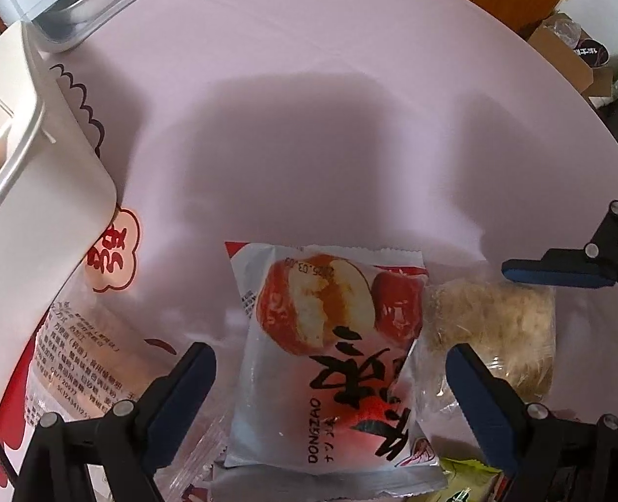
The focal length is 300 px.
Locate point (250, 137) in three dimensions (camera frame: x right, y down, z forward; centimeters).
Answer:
(-3.3, -6.4, 15.9)

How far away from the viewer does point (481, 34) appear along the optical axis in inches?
7.79

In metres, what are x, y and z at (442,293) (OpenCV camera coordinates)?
(0.059, 0.019, 0.124)

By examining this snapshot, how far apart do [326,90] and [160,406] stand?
181 mm

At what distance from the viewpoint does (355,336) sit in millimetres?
100

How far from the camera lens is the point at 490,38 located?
0.198 metres

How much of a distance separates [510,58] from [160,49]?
0.305m

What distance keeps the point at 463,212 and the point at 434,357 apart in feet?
0.276

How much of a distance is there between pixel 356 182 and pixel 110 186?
0.439 feet

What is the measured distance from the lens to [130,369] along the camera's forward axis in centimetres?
10.5

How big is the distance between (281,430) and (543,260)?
132 mm

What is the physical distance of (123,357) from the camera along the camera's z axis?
0.353 feet

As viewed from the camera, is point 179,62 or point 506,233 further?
point 179,62

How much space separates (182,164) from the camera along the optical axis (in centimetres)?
15.5

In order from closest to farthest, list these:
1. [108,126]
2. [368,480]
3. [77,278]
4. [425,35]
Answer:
1. [368,480]
2. [77,278]
3. [108,126]
4. [425,35]

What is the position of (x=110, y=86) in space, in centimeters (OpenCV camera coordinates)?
(-15.4, -12.7, 17.0)

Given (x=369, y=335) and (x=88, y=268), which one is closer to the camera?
(x=369, y=335)

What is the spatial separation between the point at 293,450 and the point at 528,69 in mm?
340

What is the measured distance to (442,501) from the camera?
4.01 inches

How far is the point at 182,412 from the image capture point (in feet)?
0.258

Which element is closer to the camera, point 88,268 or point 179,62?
point 88,268

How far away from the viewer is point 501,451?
5.5 cm

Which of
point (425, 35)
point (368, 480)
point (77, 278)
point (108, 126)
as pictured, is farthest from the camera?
point (425, 35)
